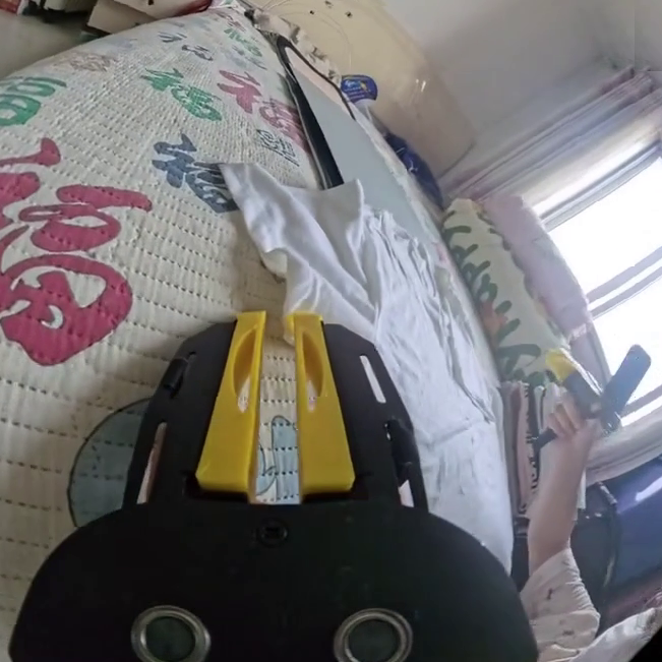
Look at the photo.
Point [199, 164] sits 22.6 centimeters from the camera.
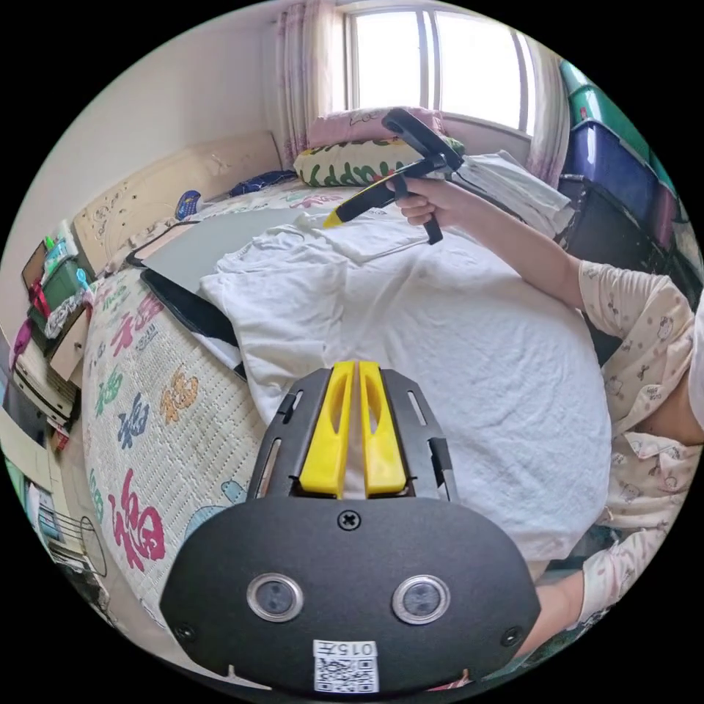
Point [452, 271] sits 34.8 centimeters from the camera.
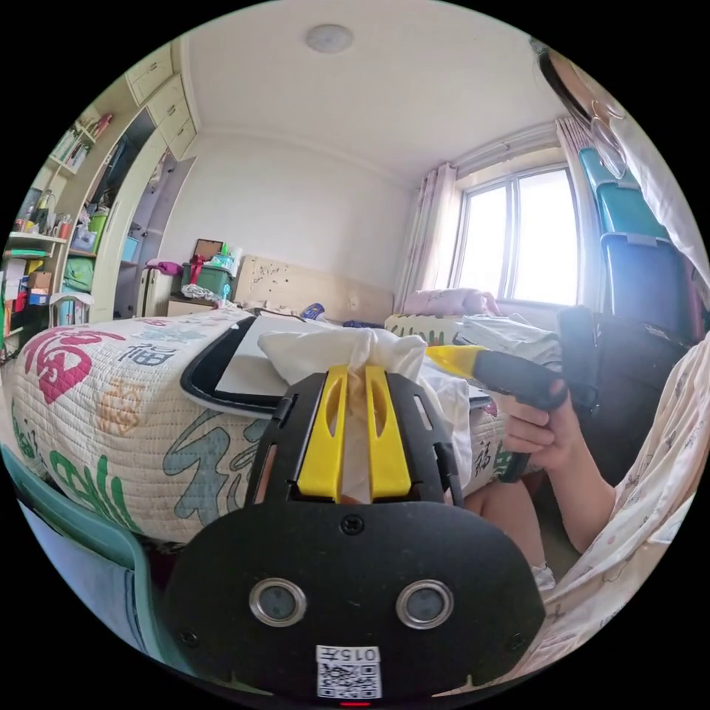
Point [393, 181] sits 291.3 centimeters from the camera.
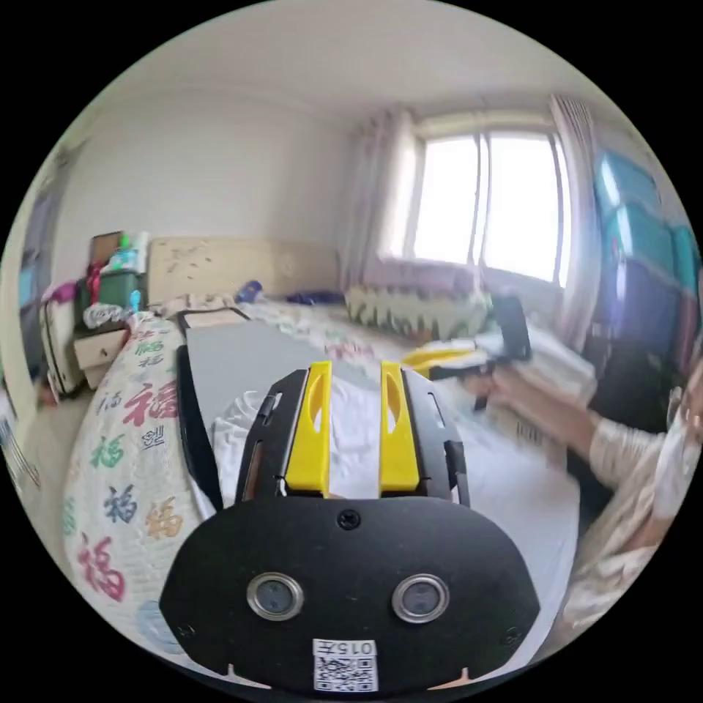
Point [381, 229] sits 203.9 centimeters from the camera.
